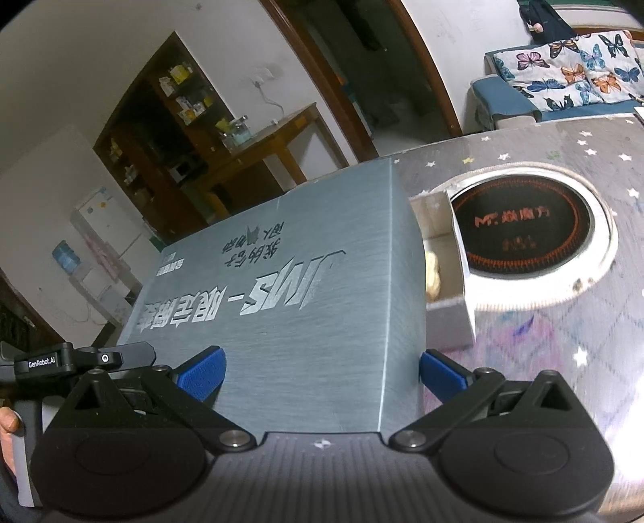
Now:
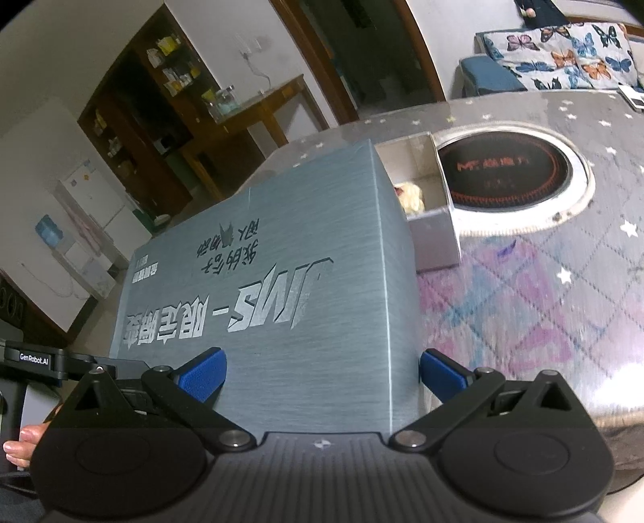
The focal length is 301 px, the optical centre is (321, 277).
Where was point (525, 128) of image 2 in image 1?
[545, 170]
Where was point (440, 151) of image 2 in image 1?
[456, 202]
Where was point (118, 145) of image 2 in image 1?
[134, 172]
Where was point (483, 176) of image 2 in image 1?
[501, 233]
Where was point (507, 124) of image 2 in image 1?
[526, 165]
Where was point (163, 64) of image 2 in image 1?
[176, 92]
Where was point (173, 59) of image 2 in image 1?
[186, 88]
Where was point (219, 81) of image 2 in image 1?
[233, 111]
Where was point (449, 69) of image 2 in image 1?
[461, 92]
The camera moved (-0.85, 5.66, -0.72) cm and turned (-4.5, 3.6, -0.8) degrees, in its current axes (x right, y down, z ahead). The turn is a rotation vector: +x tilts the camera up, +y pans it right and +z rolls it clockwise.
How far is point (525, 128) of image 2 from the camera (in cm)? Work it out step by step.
Same point in image 1: (545, 170)
Lens distortion: too large to triangulate
Estimated depth: about 37.3 cm
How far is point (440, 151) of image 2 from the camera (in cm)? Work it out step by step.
Same point in image 1: (456, 202)
Lens distortion: too large to triangulate
Estimated depth: about 43.0 cm
